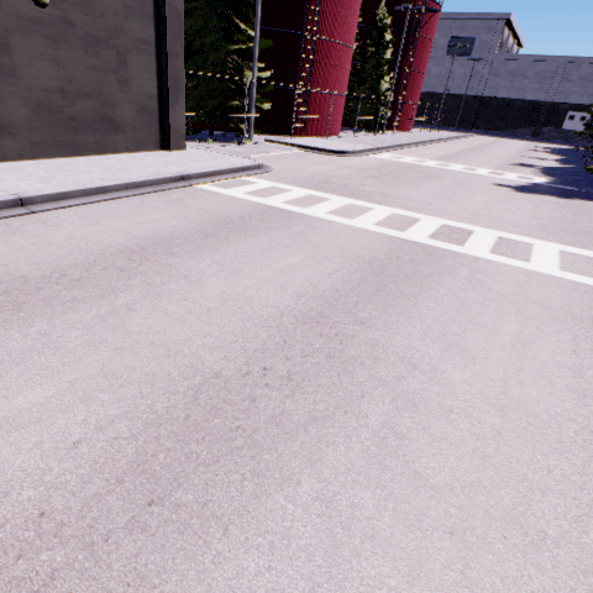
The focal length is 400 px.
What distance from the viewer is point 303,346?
4.97 meters

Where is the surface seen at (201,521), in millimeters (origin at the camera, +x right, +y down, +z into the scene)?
(-687, 1636, 2698)

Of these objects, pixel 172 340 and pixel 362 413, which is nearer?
pixel 362 413

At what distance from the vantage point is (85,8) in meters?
12.3

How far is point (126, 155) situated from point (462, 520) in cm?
1556

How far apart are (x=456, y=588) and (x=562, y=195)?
19802 millimetres

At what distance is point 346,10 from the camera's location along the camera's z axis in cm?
2930

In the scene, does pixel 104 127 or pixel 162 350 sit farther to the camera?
pixel 104 127

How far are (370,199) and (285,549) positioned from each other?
1209cm

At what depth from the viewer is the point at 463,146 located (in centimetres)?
3927

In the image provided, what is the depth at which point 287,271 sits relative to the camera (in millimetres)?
7124

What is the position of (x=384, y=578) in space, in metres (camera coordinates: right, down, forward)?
(0.58, 1.88, 2.54)

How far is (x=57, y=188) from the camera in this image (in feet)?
30.6

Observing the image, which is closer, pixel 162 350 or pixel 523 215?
pixel 162 350

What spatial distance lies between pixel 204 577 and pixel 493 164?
29.6 metres

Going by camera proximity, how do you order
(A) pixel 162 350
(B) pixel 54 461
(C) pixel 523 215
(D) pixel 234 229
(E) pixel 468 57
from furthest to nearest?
(E) pixel 468 57, (C) pixel 523 215, (D) pixel 234 229, (A) pixel 162 350, (B) pixel 54 461

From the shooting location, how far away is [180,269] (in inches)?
261

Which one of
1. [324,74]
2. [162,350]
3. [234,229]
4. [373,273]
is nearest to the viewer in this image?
[162,350]

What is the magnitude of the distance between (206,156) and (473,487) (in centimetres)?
1580

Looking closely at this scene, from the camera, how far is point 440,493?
10.6 feet

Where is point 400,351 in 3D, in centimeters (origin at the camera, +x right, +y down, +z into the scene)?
(132, 73, 515)

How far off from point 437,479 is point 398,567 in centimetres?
93

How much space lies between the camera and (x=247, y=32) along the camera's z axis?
22706 mm
